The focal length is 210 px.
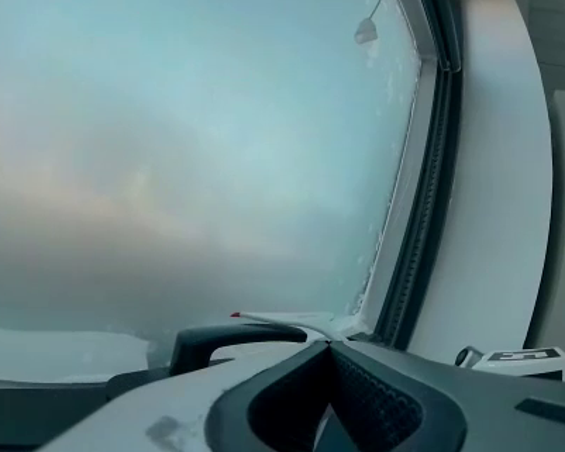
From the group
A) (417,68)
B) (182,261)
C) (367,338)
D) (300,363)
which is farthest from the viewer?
(417,68)

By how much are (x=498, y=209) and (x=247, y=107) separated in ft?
1.756

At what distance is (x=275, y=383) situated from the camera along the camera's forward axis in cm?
6.7

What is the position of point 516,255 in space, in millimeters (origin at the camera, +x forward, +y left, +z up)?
(283, -485, -57)

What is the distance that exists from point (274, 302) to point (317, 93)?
0.247 m

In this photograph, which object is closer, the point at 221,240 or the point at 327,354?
the point at 327,354

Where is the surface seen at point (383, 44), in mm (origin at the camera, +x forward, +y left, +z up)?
(305, -173, 349)

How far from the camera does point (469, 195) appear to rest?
0.384 metres

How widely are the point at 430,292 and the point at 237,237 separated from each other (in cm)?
45.3

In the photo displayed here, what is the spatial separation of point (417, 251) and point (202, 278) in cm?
40.4

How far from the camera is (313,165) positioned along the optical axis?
0.244 m

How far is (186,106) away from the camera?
14.3cm

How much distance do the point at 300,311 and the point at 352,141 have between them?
256 millimetres

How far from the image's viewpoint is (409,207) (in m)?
0.405

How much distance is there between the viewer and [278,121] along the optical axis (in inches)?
7.83

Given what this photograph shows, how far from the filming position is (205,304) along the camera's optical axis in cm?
17.8

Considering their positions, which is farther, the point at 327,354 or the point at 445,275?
the point at 445,275

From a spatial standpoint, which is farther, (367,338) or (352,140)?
(367,338)

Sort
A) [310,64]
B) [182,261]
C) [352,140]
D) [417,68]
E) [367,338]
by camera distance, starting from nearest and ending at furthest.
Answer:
1. [182,261]
2. [310,64]
3. [352,140]
4. [367,338]
5. [417,68]

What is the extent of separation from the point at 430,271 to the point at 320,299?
286 mm

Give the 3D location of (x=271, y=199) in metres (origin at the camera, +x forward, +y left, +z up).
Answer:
(0.212, 0.011, 0.026)

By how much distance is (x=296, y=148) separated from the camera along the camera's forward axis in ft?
0.729

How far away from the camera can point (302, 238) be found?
254 millimetres
